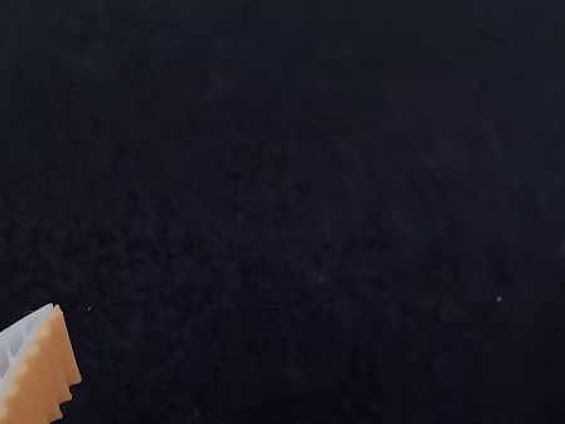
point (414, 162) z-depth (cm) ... 24.6
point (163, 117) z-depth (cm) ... 25.2
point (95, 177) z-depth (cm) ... 23.6
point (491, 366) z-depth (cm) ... 20.3
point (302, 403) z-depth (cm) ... 19.5
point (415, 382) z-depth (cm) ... 20.0
